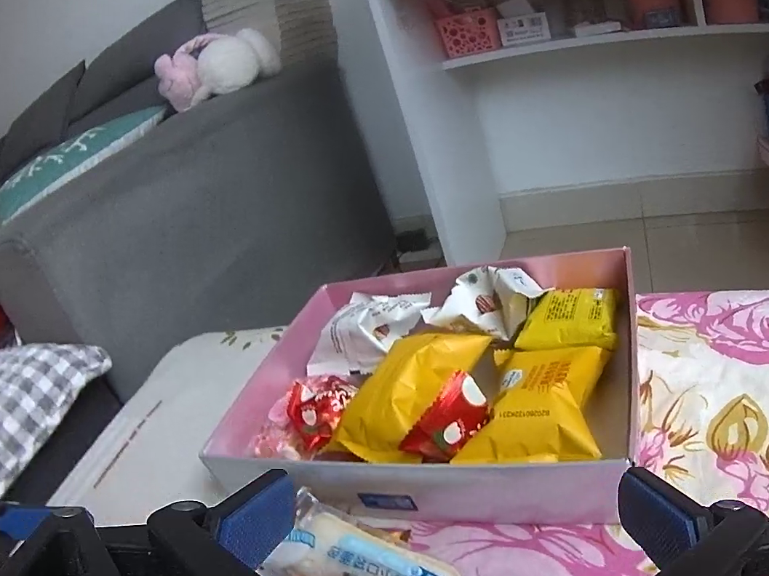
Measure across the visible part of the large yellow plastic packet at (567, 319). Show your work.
Actual span ≈ 5.5 cm
Edge pixels: (527, 319), (615, 319)
Span in the image = 615 - 527 = 88 px
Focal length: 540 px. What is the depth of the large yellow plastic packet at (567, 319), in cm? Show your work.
Distance from the camera = focal length * actual span / span in the image = 540 * 5.5 / 88 = 33.8 cm
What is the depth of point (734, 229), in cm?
104.8
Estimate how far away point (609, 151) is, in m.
1.115
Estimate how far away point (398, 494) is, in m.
0.263
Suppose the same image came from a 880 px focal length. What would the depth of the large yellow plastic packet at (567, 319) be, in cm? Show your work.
Distance from the camera = focal length * actual span / span in the image = 880 * 5.5 / 88 = 55.0 cm
